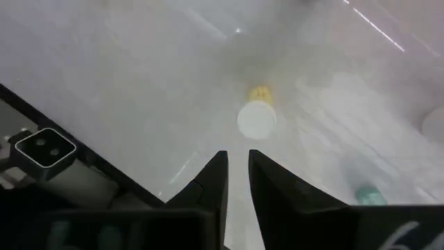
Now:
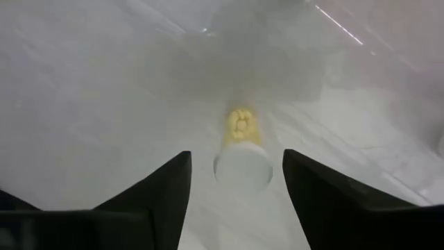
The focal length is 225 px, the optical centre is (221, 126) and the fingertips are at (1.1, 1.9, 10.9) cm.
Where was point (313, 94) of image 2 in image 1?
[322, 81]
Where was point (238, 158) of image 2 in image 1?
[255, 112]
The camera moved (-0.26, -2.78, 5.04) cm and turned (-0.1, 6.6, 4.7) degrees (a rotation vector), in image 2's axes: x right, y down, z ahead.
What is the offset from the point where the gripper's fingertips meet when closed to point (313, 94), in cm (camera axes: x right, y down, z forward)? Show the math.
Match in image 1: (322, 81)
Lens distortion: small
With the camera's turn undone = (322, 81) rotated by (0.1, -6.6, -4.7) degrees = (289, 76)
Parallax in x = 289 - 313 = -24 px
Pixels from centre = 289 - 221 = 68 px
Depth = (focal length × move right - pixels from centre × move ahead) / parallax = (225 × (-0.26) - 68 × 5.04) / (-24) = (-58.5 - 342.72) / (-24) = -401.22 / (-24) = 16.7 cm
Right of the camera = (x - centre x) × depth / focal length = (313 - 221) × 16.7 / 225 = 6.8 cm
Down from the camera = (y - centre y) × depth / focal length = (94 - 126) × 16.7 / 225 = -2.4 cm
Offset = (right, down, depth) - fingertips = (6.8, -2.4, 16.7) - (1.1, 1.9, 10.9) = (5.7, -4.3, 5.8) cm
Between the fingers? no
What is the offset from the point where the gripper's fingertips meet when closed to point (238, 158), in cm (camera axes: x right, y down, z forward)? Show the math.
Match in image 1: (255, 112)
Lens distortion: small
With the camera's turn undone = (255, 112) rotated by (0.1, -6.6, -4.7) degrees = (228, 110)
Parallax in y = 110 - 158 = -48 px
Pixels from centre = 110 - 126 = -16 px
Depth = (focal length × move down - pixels from centre × move ahead) / parallax = (225 × (-2.78) - (-16) × 5.04) / (-48) = (-625.5 - (-80.64)) / (-48) = -544.86 / (-48) = 11.4 cm
Right of the camera = (x - centre x) × depth / focal length = (238 - 221) × 11.4 / 225 = 0.9 cm
Down from the camera = (y - centre y) × depth / focal length = (158 - 126) × 11.4 / 225 = 1.6 cm
Offset = (right, down, depth) - fingertips = (0.9, 1.6, 11.4) - (1.1, 1.9, 10.9) = (-0.2, -0.3, 0.5) cm
Between the fingers? maybe
